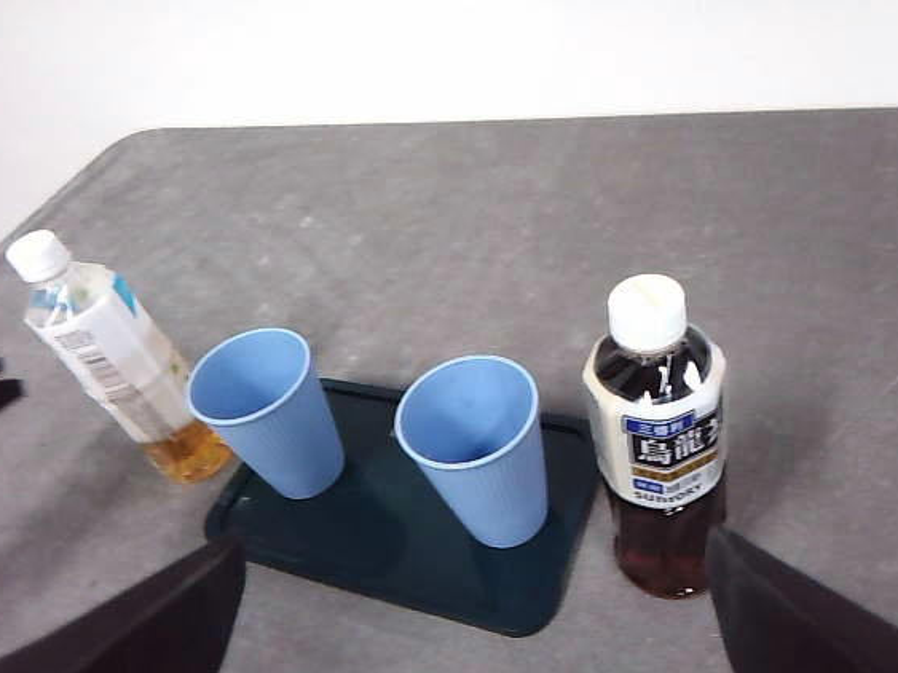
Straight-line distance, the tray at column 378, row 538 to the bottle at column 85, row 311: 23 centimeters.
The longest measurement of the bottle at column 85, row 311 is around 21 centimeters.
